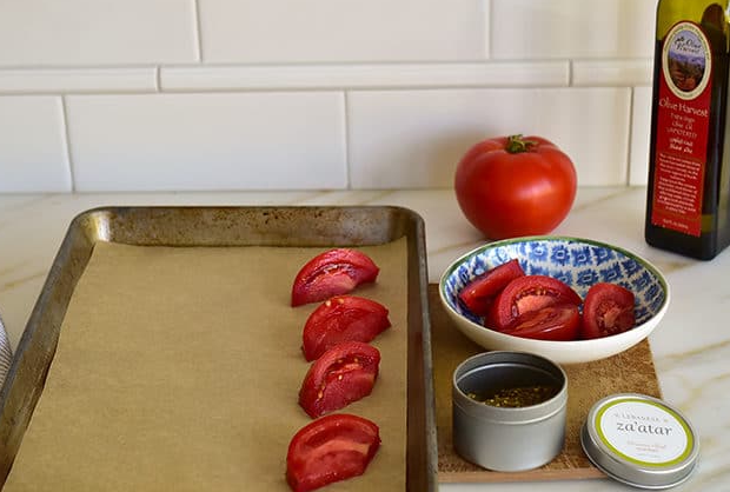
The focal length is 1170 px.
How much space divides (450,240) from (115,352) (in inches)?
14.4

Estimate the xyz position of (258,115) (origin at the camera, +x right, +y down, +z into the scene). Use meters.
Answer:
(-0.11, -0.13, 1.21)

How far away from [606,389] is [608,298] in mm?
85

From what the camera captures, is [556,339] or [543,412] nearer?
[543,412]

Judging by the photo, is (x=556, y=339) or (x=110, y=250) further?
(x=110, y=250)

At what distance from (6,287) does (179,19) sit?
12.5 inches

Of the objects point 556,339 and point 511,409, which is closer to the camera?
point 511,409

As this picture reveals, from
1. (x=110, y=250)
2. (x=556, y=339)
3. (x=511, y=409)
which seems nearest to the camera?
(x=511, y=409)

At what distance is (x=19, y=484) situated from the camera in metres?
0.75

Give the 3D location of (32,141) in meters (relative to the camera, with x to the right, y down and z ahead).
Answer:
(-0.35, -0.11, 1.23)

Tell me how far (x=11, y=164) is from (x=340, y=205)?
14.9 inches

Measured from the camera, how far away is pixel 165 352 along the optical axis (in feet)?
2.95

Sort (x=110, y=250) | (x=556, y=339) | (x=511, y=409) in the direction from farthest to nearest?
(x=110, y=250)
(x=556, y=339)
(x=511, y=409)

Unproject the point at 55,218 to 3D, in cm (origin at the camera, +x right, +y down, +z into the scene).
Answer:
(-31, -3, 120)

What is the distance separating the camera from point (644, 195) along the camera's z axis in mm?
1191

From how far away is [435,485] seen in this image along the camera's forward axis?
0.69 metres

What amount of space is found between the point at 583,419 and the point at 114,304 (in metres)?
0.40

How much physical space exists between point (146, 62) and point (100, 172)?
0.43 feet

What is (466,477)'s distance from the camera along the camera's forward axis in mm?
769

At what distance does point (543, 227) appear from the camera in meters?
1.08

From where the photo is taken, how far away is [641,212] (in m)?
1.16

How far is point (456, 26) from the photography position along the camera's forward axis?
1.16 metres

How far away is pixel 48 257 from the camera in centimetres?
112
